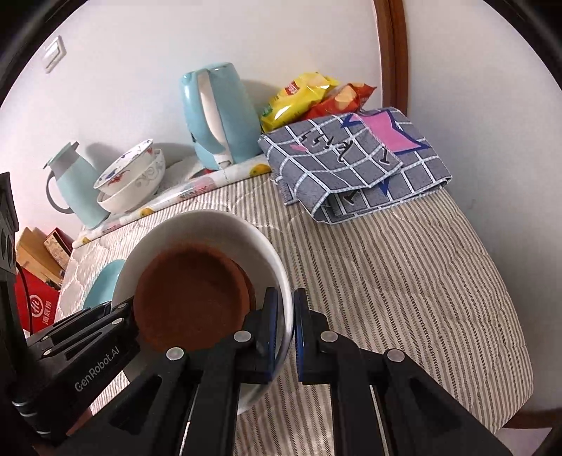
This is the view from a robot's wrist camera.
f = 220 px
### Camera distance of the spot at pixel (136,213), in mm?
368 mm

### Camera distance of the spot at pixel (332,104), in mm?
325 mm

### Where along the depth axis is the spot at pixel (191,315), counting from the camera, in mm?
116 mm

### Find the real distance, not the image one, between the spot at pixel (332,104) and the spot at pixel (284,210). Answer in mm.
216 mm

